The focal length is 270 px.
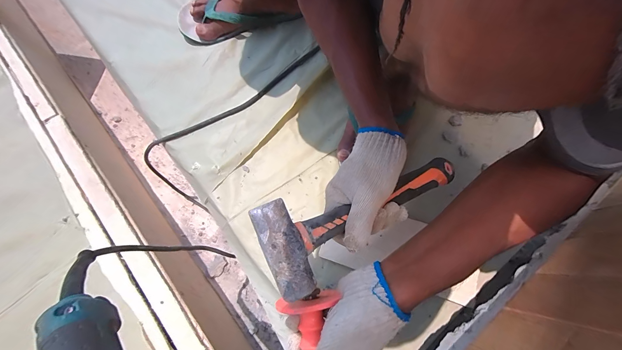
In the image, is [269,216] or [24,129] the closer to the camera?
[269,216]

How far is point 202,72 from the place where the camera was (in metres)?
0.543

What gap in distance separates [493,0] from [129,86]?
24.07 inches

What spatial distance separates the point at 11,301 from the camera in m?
0.403

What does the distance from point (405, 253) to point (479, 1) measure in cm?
24.9

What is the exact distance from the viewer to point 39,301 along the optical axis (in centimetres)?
40.4

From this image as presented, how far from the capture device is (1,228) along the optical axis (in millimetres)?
433

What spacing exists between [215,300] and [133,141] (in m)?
0.465

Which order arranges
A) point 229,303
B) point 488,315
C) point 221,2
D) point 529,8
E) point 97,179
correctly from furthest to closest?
point 229,303 > point 221,2 > point 97,179 > point 488,315 > point 529,8

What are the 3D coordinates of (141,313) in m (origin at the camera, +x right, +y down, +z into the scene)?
(-0.256, 0.209, 0.414)

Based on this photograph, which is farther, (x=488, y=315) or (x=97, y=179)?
(x=97, y=179)

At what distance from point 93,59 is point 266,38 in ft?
1.982

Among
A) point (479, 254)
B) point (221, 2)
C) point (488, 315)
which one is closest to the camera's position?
point (479, 254)

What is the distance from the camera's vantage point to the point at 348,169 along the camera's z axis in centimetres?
32.7

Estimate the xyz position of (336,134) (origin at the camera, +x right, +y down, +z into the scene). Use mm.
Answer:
(47, -74, 504)

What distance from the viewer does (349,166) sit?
32.9cm

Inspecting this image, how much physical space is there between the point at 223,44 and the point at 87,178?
348 mm

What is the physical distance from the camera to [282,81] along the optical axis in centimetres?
53.6

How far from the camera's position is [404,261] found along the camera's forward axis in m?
0.286

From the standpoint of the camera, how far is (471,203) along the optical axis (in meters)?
0.299

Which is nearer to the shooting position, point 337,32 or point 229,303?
point 337,32

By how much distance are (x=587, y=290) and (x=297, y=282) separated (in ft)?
0.786

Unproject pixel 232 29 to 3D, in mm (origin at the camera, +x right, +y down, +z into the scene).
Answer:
(-158, -294, 554)
